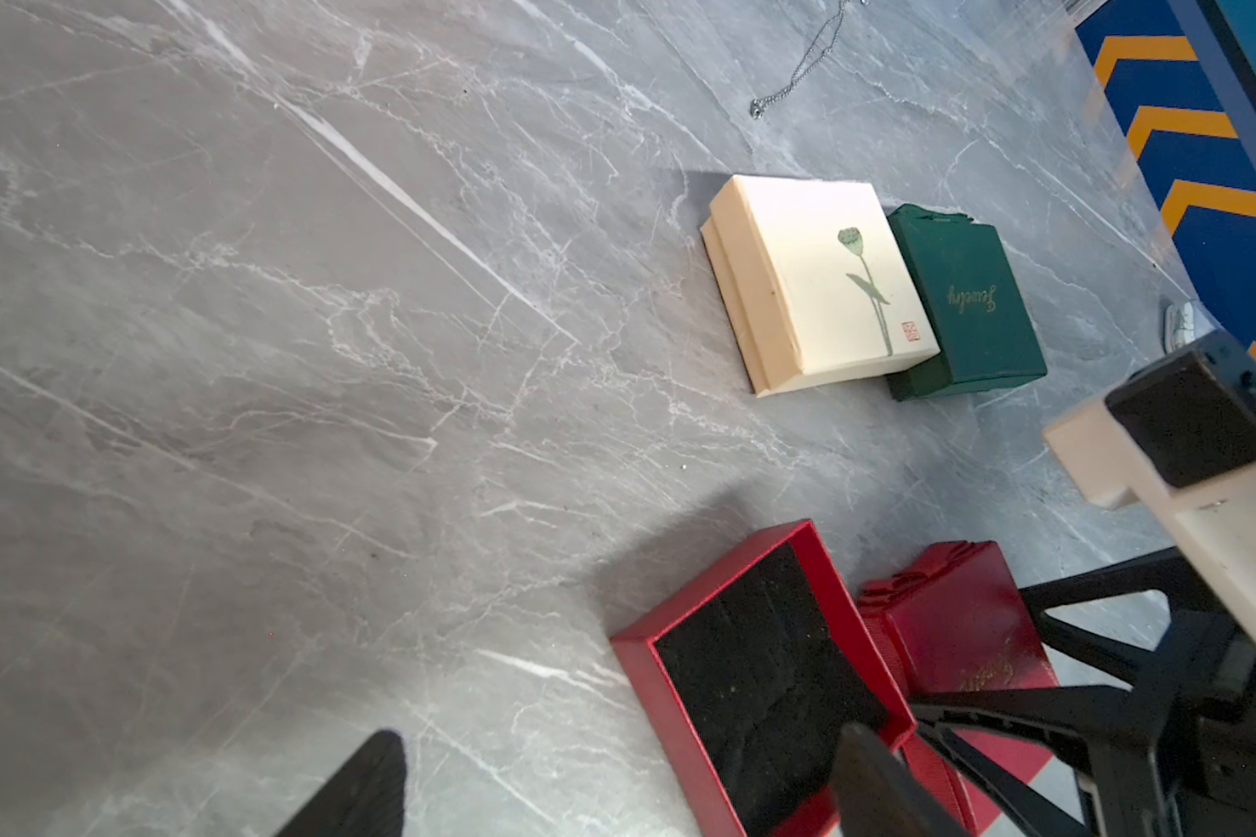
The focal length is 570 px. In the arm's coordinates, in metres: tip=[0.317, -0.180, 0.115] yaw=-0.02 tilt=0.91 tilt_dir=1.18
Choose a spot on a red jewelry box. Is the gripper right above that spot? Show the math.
Red jewelry box: at (951, 626)
Where the gripper would land: (489, 712)
Offset right in the picture ≈ 0.190 m
Offset up in the picture ≈ 0.027 m
Picture right, in the arm's axes = (cos(yaw), sin(yaw)) = (cos(-0.02), sin(-0.02)) = (1.000, -0.020)
Picture up, in the arm's axes = (-sin(yaw), cos(yaw)) = (0.020, 1.000)
Move = offset right × picture right + offset up × picture up = 0.190 × (1.000, -0.020) + 0.027 × (0.020, 1.000) = (0.191, 0.023) m
Goal = tip + move = (0.317, -0.180) + (0.191, 0.023) = (0.508, -0.157) m
Length of the move = √(0.191² + 0.023²) = 0.192 m
Lined up (within 0.02 m)? 0.192 ≥ 0.02, so no
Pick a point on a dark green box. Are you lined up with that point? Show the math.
Dark green box: at (957, 262)
Where the gripper would land: (489, 712)
Offset right in the picture ≈ 0.217 m
Offset up in the picture ≈ 0.196 m
Picture right, in the arm's axes = (cos(yaw), sin(yaw)) = (cos(-0.02), sin(-0.02)) = (1.000, -0.020)
Picture up, in the arm's axes = (-sin(yaw), cos(yaw)) = (0.020, 1.000)
Move = offset right × picture right + offset up × picture up = 0.217 × (1.000, -0.020) + 0.196 × (0.020, 1.000) = (0.221, 0.192) m
Goal = tip + move = (0.317, -0.180) + (0.221, 0.192) = (0.538, 0.012) m
Length of the move = √(0.221² + 0.192²) = 0.293 m
Lined up (within 0.02 m)? 0.293 ≥ 0.02, so no
